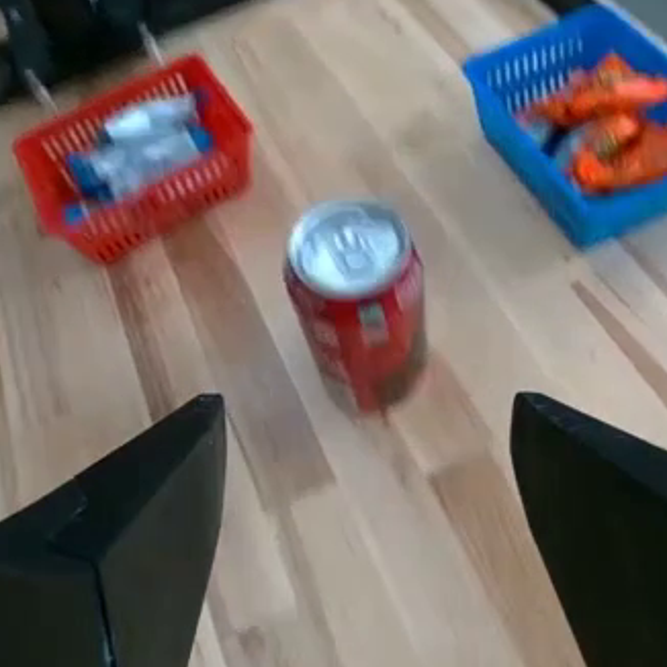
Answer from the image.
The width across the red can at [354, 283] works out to 6 centimeters.
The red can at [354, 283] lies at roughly 29 centimeters from the camera.
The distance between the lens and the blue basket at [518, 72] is 46 centimeters.
